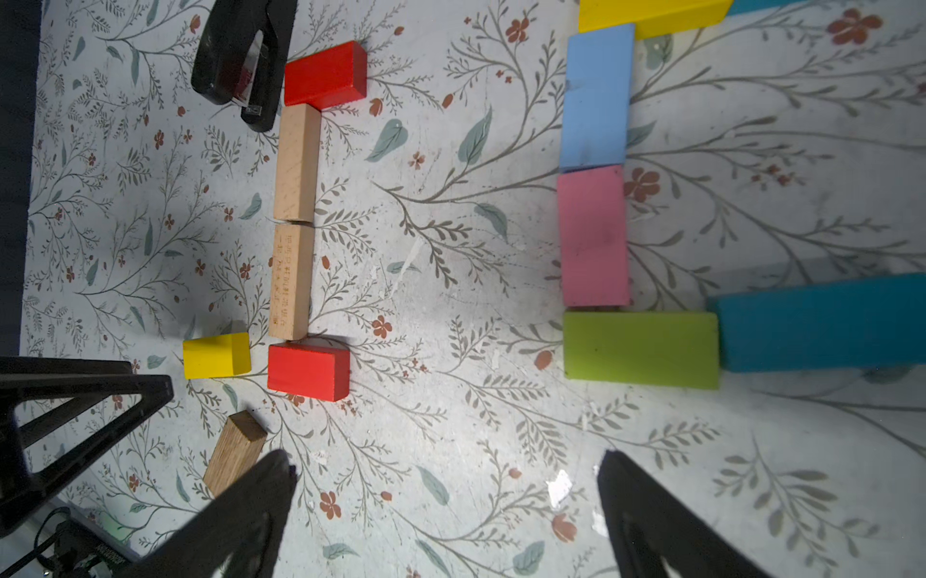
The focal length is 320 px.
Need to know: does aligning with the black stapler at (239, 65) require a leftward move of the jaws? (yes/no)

yes

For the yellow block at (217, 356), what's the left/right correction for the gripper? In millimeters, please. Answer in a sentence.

Lining my fingers up with the yellow block at (217, 356) takes a sideways move of 181 millimeters left.

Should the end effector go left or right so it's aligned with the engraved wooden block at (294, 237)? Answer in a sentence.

From the hand's current position, the engraved wooden block at (294, 237) is to the left.

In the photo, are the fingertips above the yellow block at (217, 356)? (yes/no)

No.

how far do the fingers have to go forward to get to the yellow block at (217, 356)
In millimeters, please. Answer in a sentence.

Only counting the approach direction, the yellow block at (217, 356) is forward of the fingertip plane by 138 millimeters.

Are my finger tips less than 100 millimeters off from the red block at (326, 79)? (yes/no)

no

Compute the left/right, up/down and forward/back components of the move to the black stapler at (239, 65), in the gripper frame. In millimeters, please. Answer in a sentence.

It's 147 millimeters left, 114 millimeters up and 201 millimeters forward in the gripper's frame.

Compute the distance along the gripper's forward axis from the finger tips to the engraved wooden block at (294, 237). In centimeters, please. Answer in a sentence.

The forward distance from the fingertips along the approach axis to the engraved wooden block at (294, 237) is 15.2 centimeters.

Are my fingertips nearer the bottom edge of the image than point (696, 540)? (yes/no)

No.

